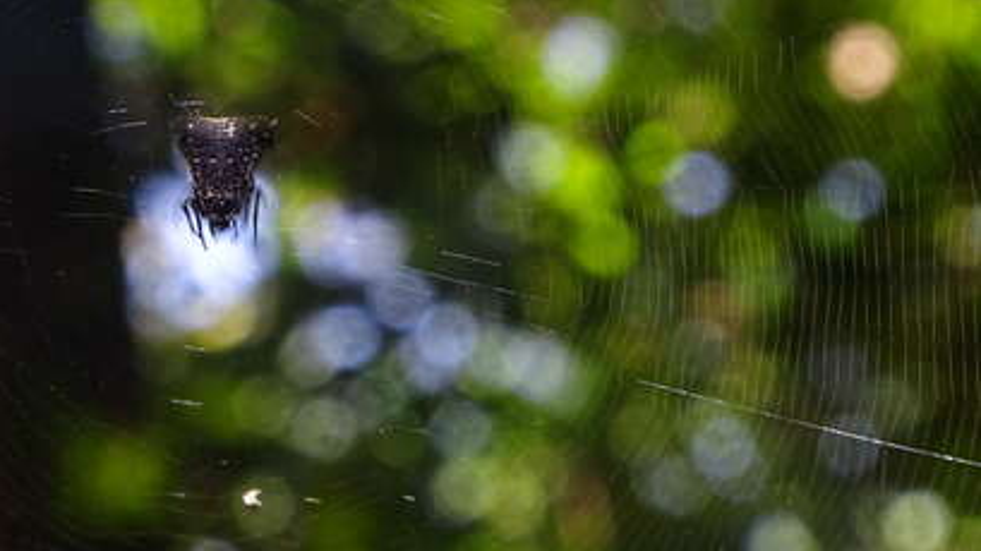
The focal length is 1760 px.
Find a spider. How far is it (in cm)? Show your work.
Pixel: (224, 168)
Endpoints: (207, 245), (231, 116)
Apparent span = sqrt((231 - 207)**2 + (245 - 116)**2) = 131 px
Physical span ~ 1.2 cm
Distance from the camera = focal length * physical span / apparent span = 1760 * 1.2 / 131 = 16.1 cm
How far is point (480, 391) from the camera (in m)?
0.159
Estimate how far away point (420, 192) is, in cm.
16.1
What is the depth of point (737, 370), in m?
0.159
